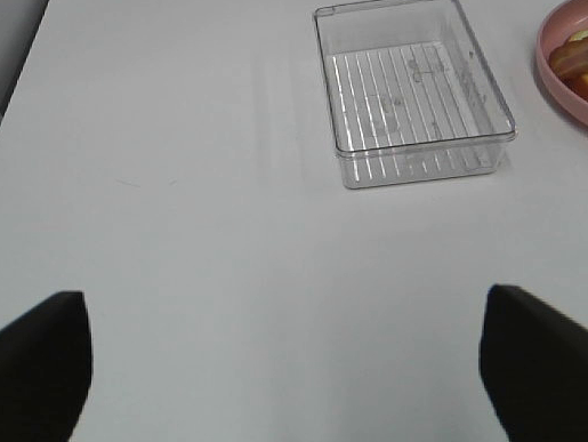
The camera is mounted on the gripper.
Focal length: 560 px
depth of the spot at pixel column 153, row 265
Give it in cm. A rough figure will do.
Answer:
42 cm
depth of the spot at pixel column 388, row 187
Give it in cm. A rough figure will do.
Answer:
45 cm
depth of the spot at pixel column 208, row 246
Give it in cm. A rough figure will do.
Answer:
43 cm
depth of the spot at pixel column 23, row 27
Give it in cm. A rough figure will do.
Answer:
62 cm
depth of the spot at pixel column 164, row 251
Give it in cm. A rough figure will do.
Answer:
43 cm
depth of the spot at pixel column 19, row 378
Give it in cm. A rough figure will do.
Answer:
9 cm
